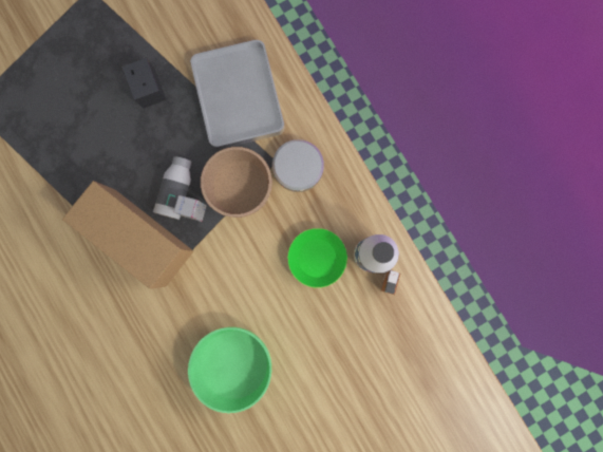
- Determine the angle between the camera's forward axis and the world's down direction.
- 4 deg.
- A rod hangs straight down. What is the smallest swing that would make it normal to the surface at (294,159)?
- 0 deg.
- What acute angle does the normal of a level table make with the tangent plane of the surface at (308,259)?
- 90 deg.
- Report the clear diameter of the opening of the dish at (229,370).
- 4.9 inches.
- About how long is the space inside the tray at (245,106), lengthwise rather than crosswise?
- 6.2 inches.
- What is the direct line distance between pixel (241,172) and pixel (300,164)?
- 4.2 inches.
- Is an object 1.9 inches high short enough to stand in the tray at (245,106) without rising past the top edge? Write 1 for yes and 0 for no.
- 0
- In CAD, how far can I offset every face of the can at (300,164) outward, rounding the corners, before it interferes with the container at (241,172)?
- 0.3 inches.
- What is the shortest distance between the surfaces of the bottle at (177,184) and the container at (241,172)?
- 1.1 inches.
